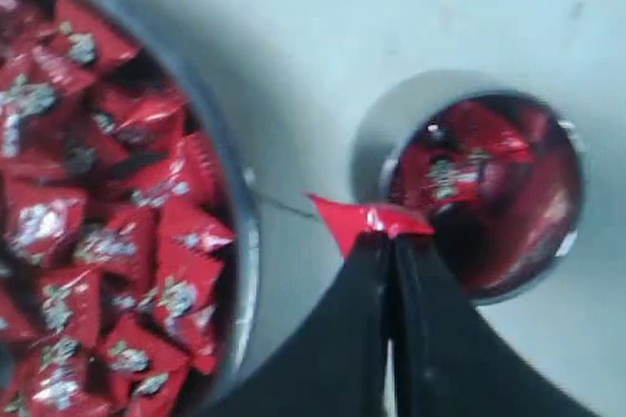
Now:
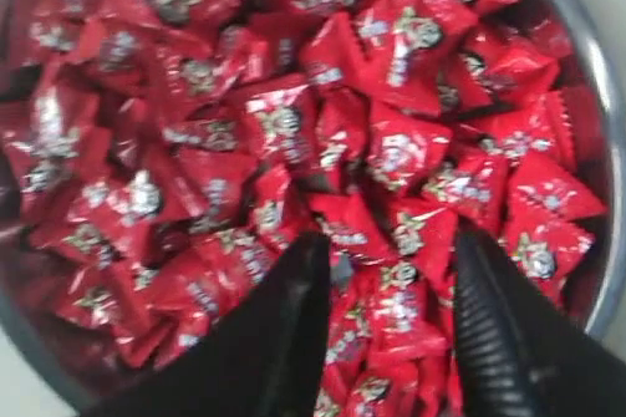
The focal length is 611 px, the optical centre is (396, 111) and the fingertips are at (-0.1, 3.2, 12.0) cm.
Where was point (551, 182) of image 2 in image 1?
[190, 222]
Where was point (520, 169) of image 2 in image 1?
[164, 216]
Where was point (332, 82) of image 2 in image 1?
out of view
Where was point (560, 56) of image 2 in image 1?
[183, 103]
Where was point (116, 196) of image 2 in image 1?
out of view
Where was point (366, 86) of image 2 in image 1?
out of view
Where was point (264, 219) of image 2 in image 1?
out of view
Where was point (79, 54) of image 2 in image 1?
out of view
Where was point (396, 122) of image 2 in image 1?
[31, 193]
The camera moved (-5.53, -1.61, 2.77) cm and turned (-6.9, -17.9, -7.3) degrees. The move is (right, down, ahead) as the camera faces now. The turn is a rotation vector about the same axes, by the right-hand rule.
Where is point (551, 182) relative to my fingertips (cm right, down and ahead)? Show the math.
In image 1: (190, 222)
Lens distortion: small
Without the rotation = (190, 222) rotated by (6.9, 17.9, 7.3) degrees = (382, 130)
Disparity in x = 382 - 551 = -169 px
Pixels from centre = 382 - 396 = -14 px
Depth = (focal length * move right - pixels from centre * move ahead) / disparity = (611 * (-5.53) - (-14) * 2.77) / (-169) = (-3378.83 - (-38.78)) / (-169) = -3340.05 / (-169) = 19.8 cm
Right of the camera = (x - centre x) * depth / focal length = (551 - 396) * 19.8 / 611 = 5.0 cm
Down from the camera = (y - centre y) * depth / focal length = (182 - 111) * 19.8 / 611 = 2.3 cm
From the fingertips = (right, down, depth) - fingertips = (5.0, 2.3, 19.8) - (-0.1, 3.2, 12.0) = (5.1, -0.9, 7.8) cm
Between the fingers? no
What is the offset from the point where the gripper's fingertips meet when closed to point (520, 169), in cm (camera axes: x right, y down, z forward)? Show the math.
In image 1: (164, 216)
Lens distortion: small
Without the rotation = (164, 216) rotated by (6.9, 17.9, 7.3) degrees = (360, 120)
Disparity in x = 360 - 520 = -160 px
Pixels from centre = 360 - 396 = -36 px
Depth = (focal length * move right - pixels from centre * move ahead) / disparity = (611 * (-5.53) - (-36) * 2.77) / (-160) = (-3378.83 - (-99.72)) / (-160) = -3279.11 / (-160) = 20.5 cm
Right of the camera = (x - centre x) * depth / focal length = (520 - 396) * 20.5 / 611 = 4.2 cm
Down from the camera = (y - centre y) * depth / focal length = (169 - 111) * 20.5 / 611 = 1.9 cm
From the fingertips = (right, down, depth) - fingertips = (4.2, 1.9, 20.5) - (-0.1, 3.2, 12.0) = (4.3, -1.3, 8.5) cm
Between the fingers? no
